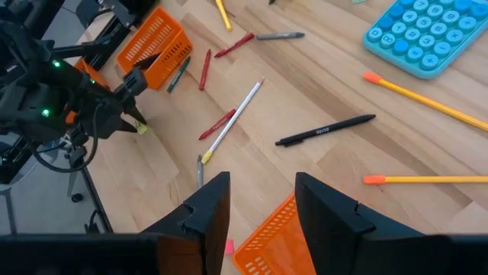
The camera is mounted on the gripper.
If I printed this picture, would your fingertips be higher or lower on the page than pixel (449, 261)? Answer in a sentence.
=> In the picture, the fingertips appear higher than pixel (449, 261).
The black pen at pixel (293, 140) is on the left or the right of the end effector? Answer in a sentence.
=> Measured against the claw, the black pen at pixel (293, 140) lies right.
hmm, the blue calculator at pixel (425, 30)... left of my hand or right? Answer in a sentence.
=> Relative to my fingers, the blue calculator at pixel (425, 30) is on my right.
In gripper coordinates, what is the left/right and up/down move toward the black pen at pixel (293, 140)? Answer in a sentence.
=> Aligning the claw with the black pen at pixel (293, 140) in gripper coordinates takes 3 in to the right and 3 in down.
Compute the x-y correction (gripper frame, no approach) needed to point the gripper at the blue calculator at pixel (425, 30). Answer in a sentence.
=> In the end effector's frame, pointing the fingers straight at the blue calculator at pixel (425, 30) calls for a shift of 9 in to the right and 3 in up.
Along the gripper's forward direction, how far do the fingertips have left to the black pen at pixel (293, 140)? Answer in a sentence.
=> The remaining forward travel before the fingers are even with the black pen at pixel (293, 140) is 10 in.
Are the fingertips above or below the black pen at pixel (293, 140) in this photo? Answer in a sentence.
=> The fingertips appear below the black pen at pixel (293, 140) in the photo.
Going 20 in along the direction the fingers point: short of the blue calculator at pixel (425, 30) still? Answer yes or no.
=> no
